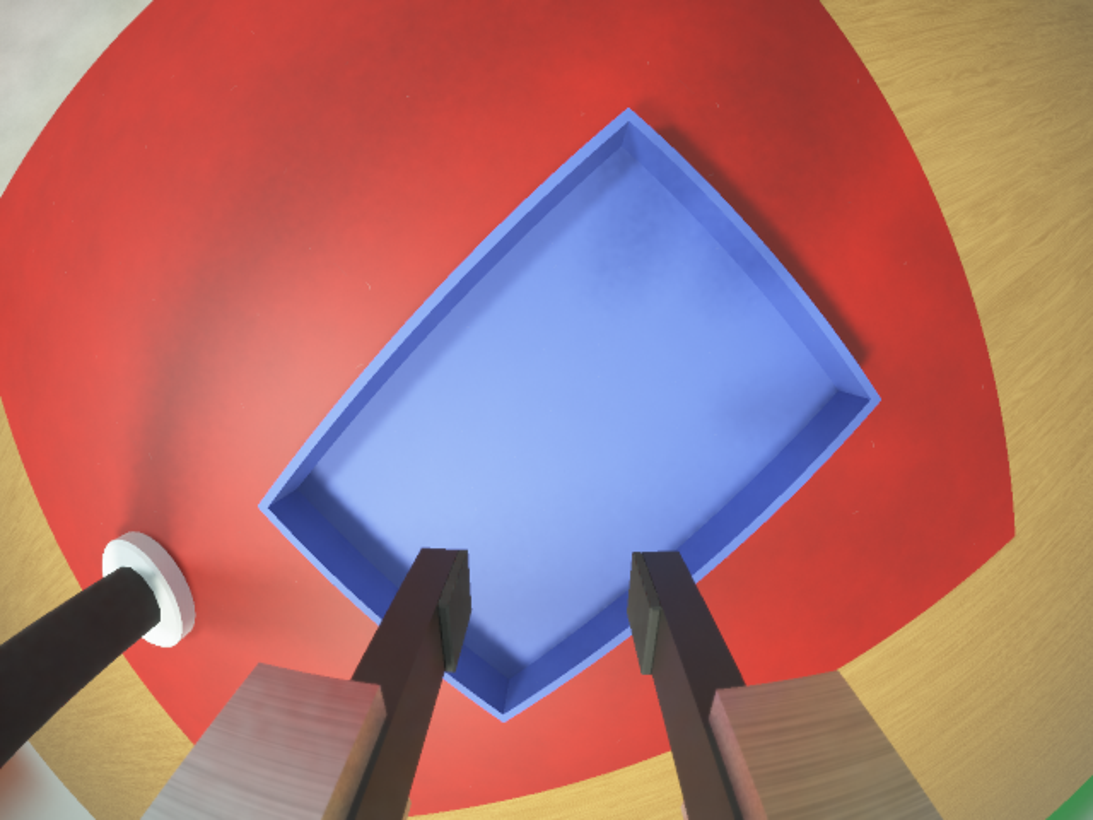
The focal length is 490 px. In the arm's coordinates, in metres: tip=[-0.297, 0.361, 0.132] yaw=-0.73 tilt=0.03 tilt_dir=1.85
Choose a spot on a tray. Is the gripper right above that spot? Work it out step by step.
Tray: at (576, 415)
Going straight down, the gripper lands at: (559, 446)
Gap right in the picture ~ 0.008 m
Gap up in the picture ~ 0.015 m
Picture right, in the arm's axes = (cos(yaw), sin(yaw)) = (cos(-0.73), sin(-0.73)) = (0.745, -0.667)
Picture up, in the arm's axes = (-sin(yaw), cos(yaw)) = (0.667, 0.745)
Move = gap right * picture right + gap up * picture up = 0.008 * (0.745, -0.667) + 0.015 * (0.667, 0.745) = (0.016, 0.006) m
New position = tip + move = (-0.297, 0.361) + (0.016, 0.006) = (-0.281, 0.367) m
Distance to move = sqrt(0.016**2 + 0.006**2) = 0.017 m
Lined up (within 0.02 m)? 0.017 < 0.02, so yes
